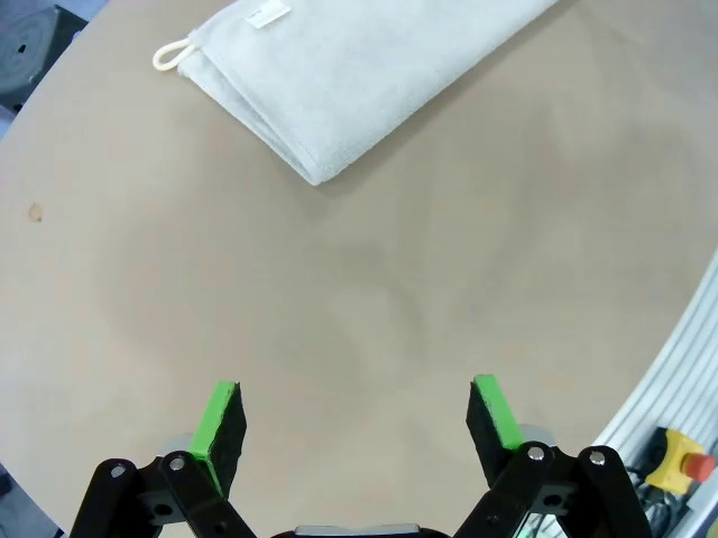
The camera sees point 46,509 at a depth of 278 millimeters.
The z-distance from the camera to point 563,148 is 281 millimeters.
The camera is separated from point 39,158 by 269 millimeters.
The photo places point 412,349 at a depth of 282 millimeters.
